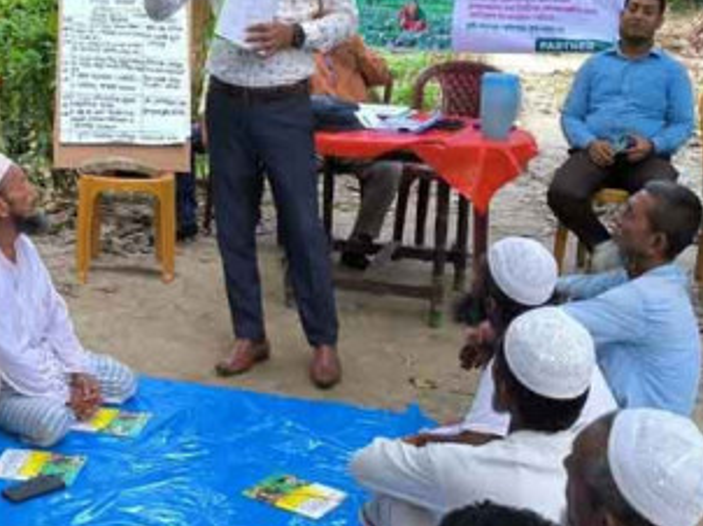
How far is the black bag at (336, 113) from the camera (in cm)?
507.0
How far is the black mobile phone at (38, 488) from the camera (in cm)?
335.5
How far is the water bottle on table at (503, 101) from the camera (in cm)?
487.1
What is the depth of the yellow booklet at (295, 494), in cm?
339.5
